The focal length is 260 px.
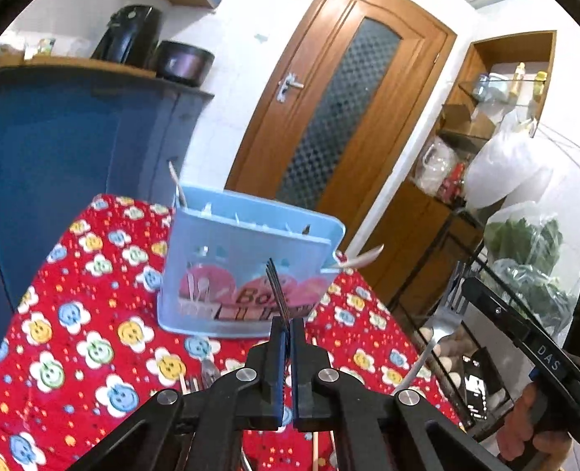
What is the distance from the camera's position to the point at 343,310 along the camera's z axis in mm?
406

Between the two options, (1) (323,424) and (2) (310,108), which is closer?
(1) (323,424)

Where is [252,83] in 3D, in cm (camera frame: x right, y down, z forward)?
(-21.0, -86.1, 124.5)

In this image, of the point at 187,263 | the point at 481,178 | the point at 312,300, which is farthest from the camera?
the point at 481,178

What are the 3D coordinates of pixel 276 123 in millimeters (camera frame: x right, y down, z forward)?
(-74, -629, 1328)

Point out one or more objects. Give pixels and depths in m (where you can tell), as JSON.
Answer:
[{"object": "red smiley-flower cloth", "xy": [89, 347], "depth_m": 0.170}, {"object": "light blue utensil box", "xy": [246, 272], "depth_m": 0.225}, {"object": "metal fork", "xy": [277, 293]}]

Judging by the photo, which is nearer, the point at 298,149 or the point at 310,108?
the point at 310,108

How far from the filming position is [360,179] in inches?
58.46

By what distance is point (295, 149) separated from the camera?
1.403m

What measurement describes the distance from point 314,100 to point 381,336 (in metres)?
1.286

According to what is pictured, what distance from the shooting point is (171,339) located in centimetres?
23.0

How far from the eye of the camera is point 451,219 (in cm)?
51.8

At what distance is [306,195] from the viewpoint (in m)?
1.531

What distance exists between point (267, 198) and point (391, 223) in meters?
0.728

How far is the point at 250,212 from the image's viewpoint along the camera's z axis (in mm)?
270

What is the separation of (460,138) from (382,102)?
0.496 metres

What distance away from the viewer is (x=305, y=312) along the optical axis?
0.306m

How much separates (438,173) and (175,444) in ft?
4.630
